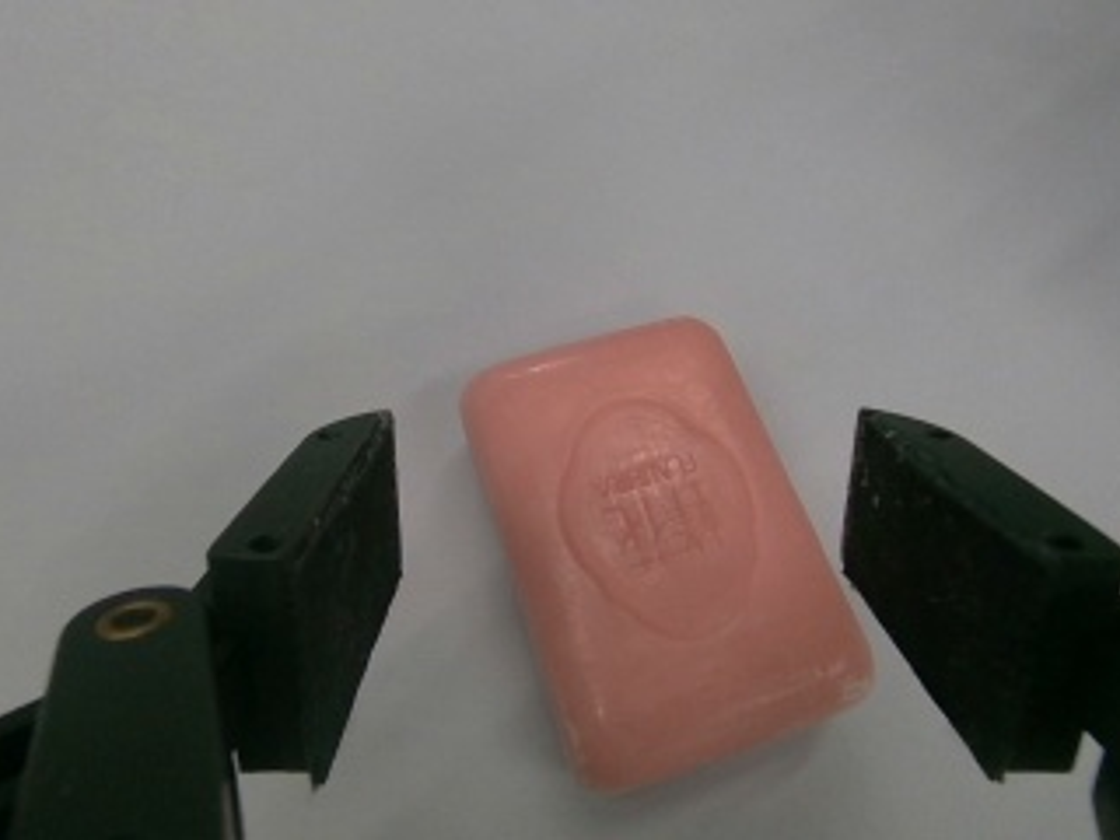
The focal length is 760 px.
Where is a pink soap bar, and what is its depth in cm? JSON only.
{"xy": [698, 642], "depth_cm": 12.3}
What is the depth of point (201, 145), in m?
0.20
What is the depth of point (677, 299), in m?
0.18
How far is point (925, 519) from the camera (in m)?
0.08
